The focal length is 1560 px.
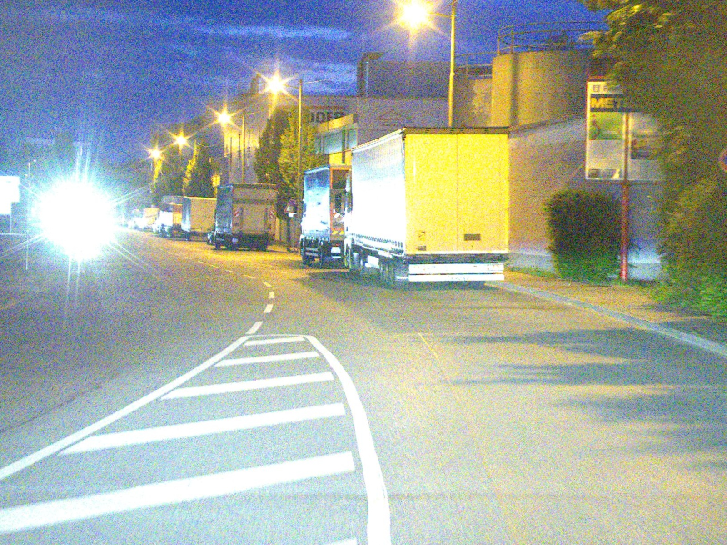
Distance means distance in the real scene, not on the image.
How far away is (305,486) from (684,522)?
2.30 meters

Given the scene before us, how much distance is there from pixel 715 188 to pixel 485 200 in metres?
9.19

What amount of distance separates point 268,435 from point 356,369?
531cm

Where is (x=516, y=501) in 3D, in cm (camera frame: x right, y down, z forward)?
(88, 131, 892)

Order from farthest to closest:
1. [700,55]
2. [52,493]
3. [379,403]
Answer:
1. [700,55]
2. [379,403]
3. [52,493]

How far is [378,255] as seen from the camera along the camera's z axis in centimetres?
4836

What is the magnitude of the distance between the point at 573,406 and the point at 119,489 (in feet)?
18.1

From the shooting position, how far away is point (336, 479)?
31.4 ft

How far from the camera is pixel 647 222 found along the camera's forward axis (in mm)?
40754

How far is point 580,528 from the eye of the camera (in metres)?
8.09

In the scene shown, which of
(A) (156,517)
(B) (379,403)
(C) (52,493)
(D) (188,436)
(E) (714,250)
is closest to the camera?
(A) (156,517)

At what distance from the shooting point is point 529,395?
47.9 feet

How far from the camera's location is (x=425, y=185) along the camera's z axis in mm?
37474

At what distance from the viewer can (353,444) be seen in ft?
36.7

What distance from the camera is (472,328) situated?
23.7 meters

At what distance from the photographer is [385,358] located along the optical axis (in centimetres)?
1823

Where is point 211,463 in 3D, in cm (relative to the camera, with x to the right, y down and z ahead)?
(-100, 125, 1024)

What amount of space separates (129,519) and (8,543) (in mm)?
789

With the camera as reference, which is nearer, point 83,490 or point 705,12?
point 83,490

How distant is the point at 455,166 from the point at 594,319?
12.7 meters

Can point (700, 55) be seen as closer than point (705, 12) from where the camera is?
Yes

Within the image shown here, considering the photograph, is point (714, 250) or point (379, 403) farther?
point (714, 250)

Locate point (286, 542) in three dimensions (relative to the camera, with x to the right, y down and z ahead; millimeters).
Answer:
(-376, 1314, 7653)
